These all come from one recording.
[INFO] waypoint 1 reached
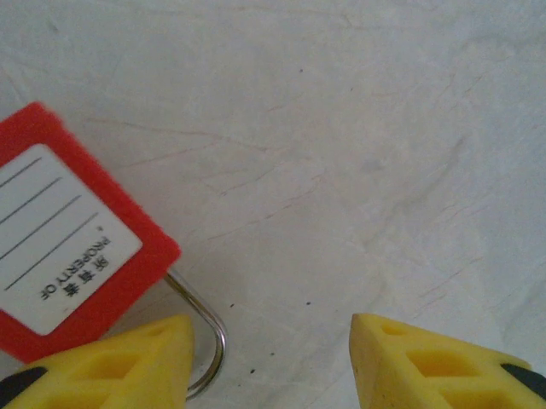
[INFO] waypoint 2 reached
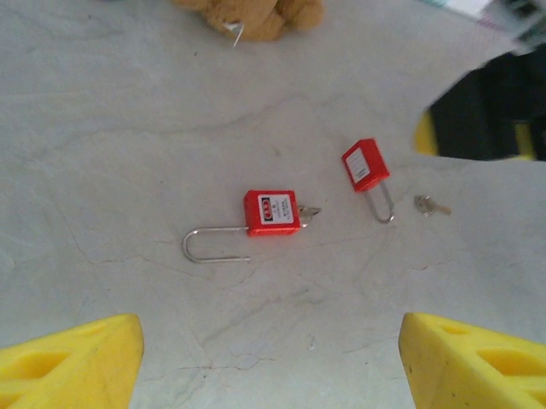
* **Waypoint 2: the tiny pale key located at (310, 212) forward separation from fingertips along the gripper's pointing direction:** 21.9 cm
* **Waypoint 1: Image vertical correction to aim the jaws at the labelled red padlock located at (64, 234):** Up
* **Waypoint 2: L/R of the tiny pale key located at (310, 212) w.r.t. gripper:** Right
